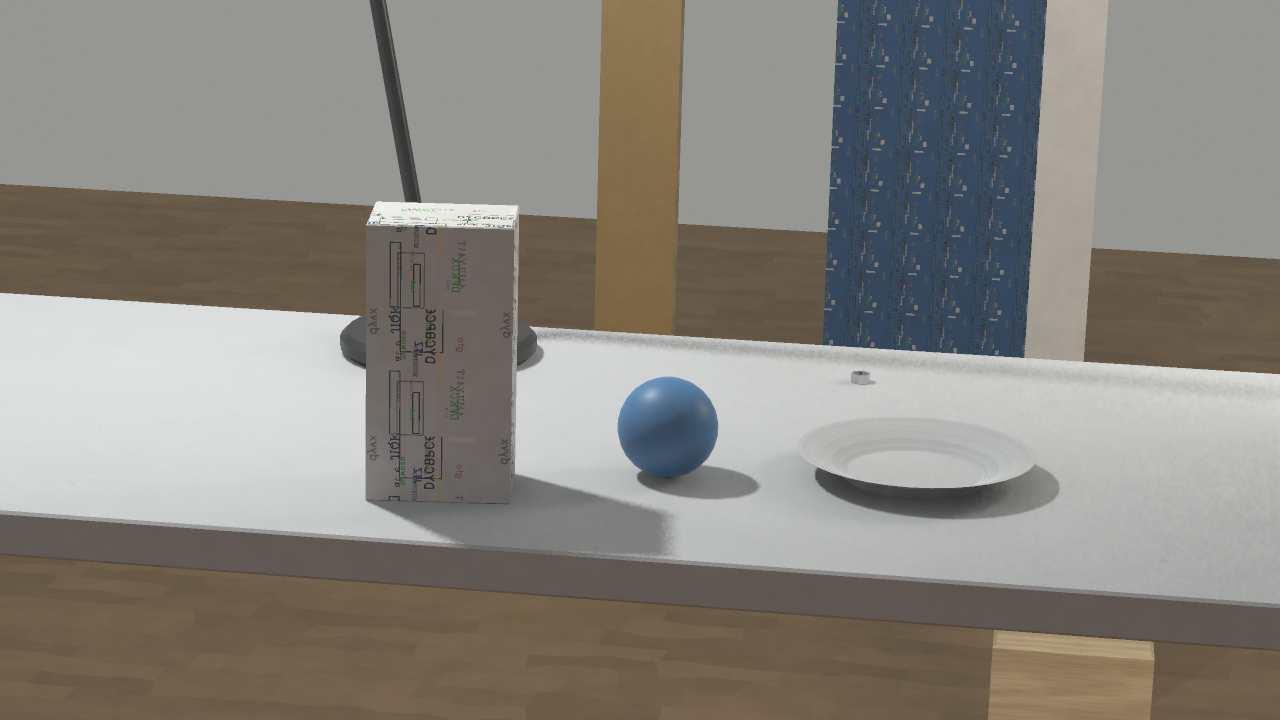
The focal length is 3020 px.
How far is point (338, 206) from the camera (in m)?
6.774
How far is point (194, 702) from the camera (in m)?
3.963
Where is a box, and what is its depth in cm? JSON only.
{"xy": [441, 352], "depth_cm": 190.9}
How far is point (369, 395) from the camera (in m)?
1.917
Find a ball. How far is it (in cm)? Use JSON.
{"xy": [667, 427], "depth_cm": 196.1}
